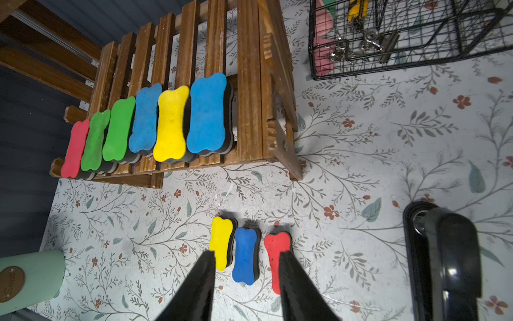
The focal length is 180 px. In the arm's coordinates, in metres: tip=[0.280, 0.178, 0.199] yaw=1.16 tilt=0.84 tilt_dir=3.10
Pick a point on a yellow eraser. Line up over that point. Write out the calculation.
Yellow eraser: at (223, 229)
Going straight down, the gripper lands at: (298, 233)
Offset right in the picture ≈ -0.117 m
Offset up in the picture ≈ 0.004 m
Picture right, in the arm's axes = (cos(yaw), sin(yaw)) = (cos(1.16), sin(1.16)) = (0.399, 0.917)
Picture up, in the arm's axes = (-sin(yaw), cos(yaw)) = (-0.917, 0.399)
Move = offset right × picture right + offset up × picture up = -0.117 × (0.399, 0.917) + 0.004 × (-0.917, 0.399) = (-0.050, -0.106) m
Goal = tip + move = (0.280, 0.178) + (-0.050, -0.106) = (0.230, 0.072) m
Distance to move = √((-0.050)² + (-0.106)²) = 0.117 m
Lined up to begin with (within 0.02 m)? 0.117 ≥ 0.02, so no
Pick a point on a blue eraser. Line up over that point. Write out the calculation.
Blue eraser: at (143, 137)
Going straight down, the gripper lands at: (298, 233)
Offset right in the picture ≈ -0.128 m
Offset up in the picture ≈ 0.094 m
Picture right, in the arm's axes = (cos(yaw), sin(yaw)) = (cos(1.16), sin(1.16)) = (0.399, 0.917)
Picture up, in the arm's axes = (-sin(yaw), cos(yaw)) = (-0.917, 0.399)
Move = offset right × picture right + offset up × picture up = -0.128 × (0.399, 0.917) + 0.094 × (-0.917, 0.399) = (-0.137, -0.080) m
Goal = tip + move = (0.280, 0.178) + (-0.137, -0.080) = (0.143, 0.098) m
Distance to move = √((-0.137)² + (-0.080)²) = 0.159 m
Lined up to begin with (within 0.02 m)? 0.159 ≥ 0.02, so no
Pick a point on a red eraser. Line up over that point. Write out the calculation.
Red eraser: at (70, 168)
Going straight down, the gripper lands at: (298, 233)
Offset right in the picture ≈ -0.248 m
Offset up in the picture ≈ 0.073 m
Picture right, in the arm's axes = (cos(yaw), sin(yaw)) = (cos(1.16), sin(1.16)) = (0.399, 0.917)
Picture up, in the arm's axes = (-sin(yaw), cos(yaw)) = (-0.917, 0.399)
Move = offset right × picture right + offset up × picture up = -0.248 × (0.399, 0.917) + 0.073 × (-0.917, 0.399) = (-0.166, -0.198) m
Goal = tip + move = (0.280, 0.178) + (-0.166, -0.198) = (0.114, -0.020) m
Distance to move = √((-0.166)² + (-0.198)²) = 0.258 m
Lined up to begin with (within 0.02 m)? 0.258 ≥ 0.02, so no
